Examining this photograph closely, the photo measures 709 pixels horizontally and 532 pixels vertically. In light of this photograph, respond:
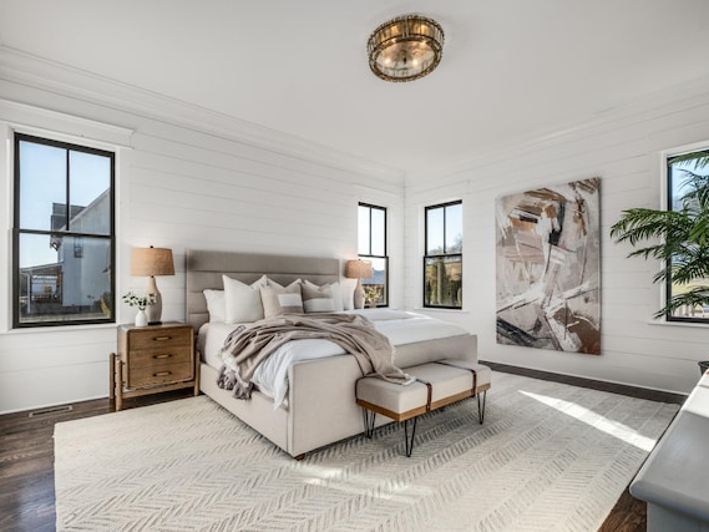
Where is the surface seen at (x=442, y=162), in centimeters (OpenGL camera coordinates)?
(135, 159, -585)

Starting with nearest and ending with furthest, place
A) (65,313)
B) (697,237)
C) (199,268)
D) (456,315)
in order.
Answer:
(697,237), (65,313), (199,268), (456,315)

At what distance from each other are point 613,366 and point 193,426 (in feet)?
14.1

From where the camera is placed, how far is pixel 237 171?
4.57 m

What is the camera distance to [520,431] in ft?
9.57

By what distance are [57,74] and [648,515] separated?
4652 mm

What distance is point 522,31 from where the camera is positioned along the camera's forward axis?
113 inches

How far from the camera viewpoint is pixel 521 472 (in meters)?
2.32

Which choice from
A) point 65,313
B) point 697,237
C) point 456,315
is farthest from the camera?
point 456,315

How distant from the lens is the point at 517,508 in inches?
77.5

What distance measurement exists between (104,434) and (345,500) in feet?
6.42

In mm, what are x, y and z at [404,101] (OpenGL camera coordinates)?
(515, 1714, -3950)

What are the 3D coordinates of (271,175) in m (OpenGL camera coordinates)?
(-1.09, 1.18, -4.87)

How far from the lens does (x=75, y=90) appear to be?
3453 millimetres

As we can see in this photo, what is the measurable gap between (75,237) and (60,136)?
930mm

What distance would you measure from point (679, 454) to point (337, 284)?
403 cm

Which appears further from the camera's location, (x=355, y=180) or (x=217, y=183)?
(x=355, y=180)

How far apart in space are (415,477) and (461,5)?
10.0 feet

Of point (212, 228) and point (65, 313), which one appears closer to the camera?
point (65, 313)

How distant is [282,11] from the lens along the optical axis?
262cm

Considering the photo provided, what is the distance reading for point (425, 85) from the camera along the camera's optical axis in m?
3.61

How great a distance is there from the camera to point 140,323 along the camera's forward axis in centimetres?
345

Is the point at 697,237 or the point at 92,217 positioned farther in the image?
the point at 92,217
